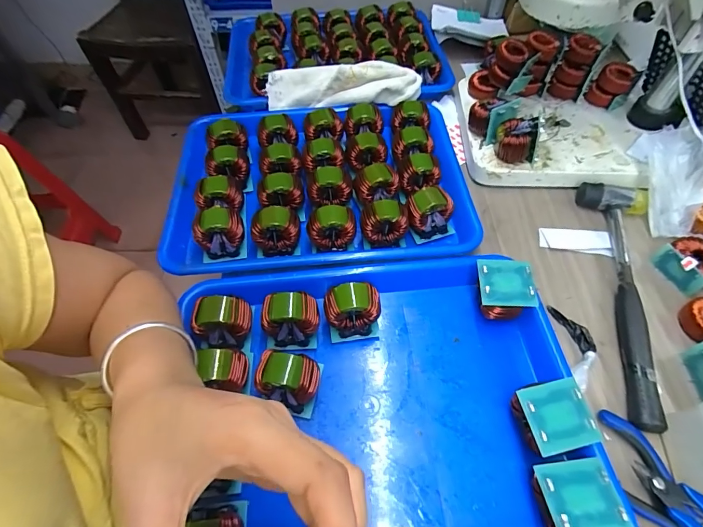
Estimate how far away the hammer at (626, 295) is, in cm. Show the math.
Edge pixels: (604, 185), (637, 428)
Physical size parallel to the image plane ≈ 23.8 cm
Apparent size = √((637 − 604)² + (428 − 185)²) = 245 px
Focal length ≈ 380 px
Distance = focal length × physical size / apparent size = 380 × 23.8 / 245 = 36.9 cm
